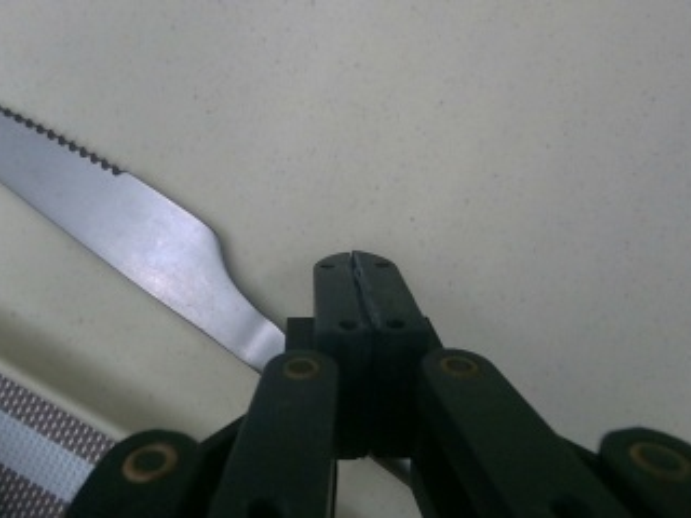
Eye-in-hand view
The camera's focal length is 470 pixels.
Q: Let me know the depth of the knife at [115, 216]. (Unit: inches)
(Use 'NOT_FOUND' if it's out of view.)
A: 4.5 inches
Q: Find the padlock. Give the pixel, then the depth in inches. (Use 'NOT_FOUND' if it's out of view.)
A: NOT_FOUND
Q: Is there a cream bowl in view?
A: no
